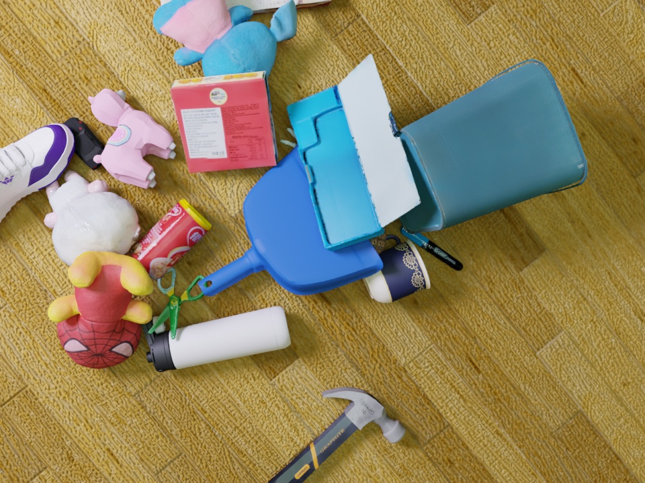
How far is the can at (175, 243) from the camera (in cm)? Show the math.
Edge pixels: (143, 266), (199, 211)
Real size parallel to the image plane ≈ 12.4 cm
Size in the image = sqrt((199 - 143)^2 + (266 - 211)^2) = 78 px
Focal length ≈ 620 px
Distance = focal length * real size / size in the image = 620 * 12.4 / 78 = 98.6 cm
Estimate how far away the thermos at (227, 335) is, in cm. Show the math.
Edge pixels: (146, 354), (287, 326)
Real size parallel to the image plane ≈ 23.1 cm
Size in the image = sqrt((287 - 146)^2 + (354 - 326)^2) = 144 px
Distance = focal length * real size / size in the image = 620 * 23.1 / 144 = 99.5 cm
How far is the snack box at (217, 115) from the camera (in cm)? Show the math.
Edge pixels: (177, 125), (271, 114)
Real size parallel to the image plane ≈ 14.5 cm
Size in the image = sqrt((271 - 177)^2 + (125 - 114)^2) = 95 px
Distance = focal length * real size / size in the image = 620 * 14.5 / 95 = 94.6 cm
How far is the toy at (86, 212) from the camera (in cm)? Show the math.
Edge pixels: (44, 219), (138, 219)
Real size parallel to the image plane ≈ 14.8 cm
Size in the image = 138 - 44 = 94 px
Distance = focal length * real size / size in the image = 620 * 14.8 / 94 = 97.6 cm
